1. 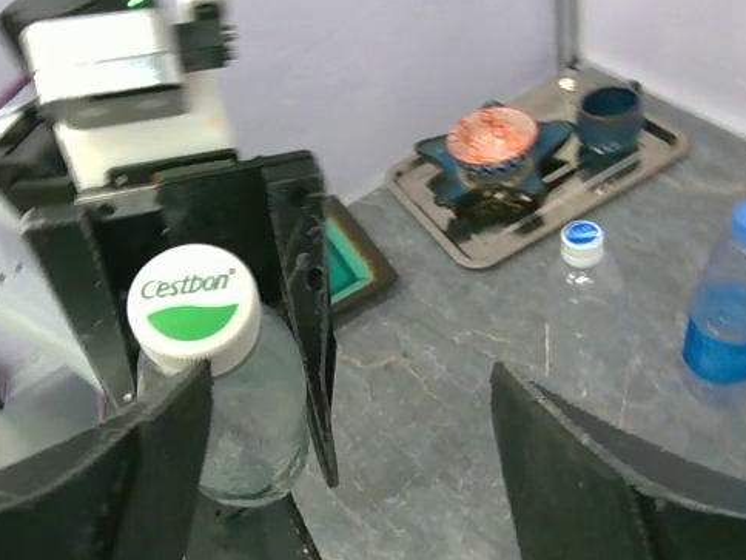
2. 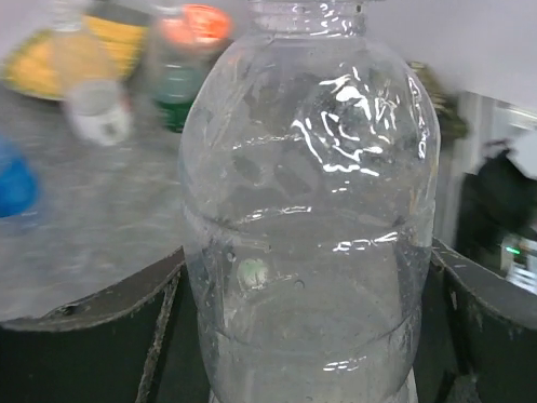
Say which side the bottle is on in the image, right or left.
Left.
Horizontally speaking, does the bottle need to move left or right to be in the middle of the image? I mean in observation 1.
Left.
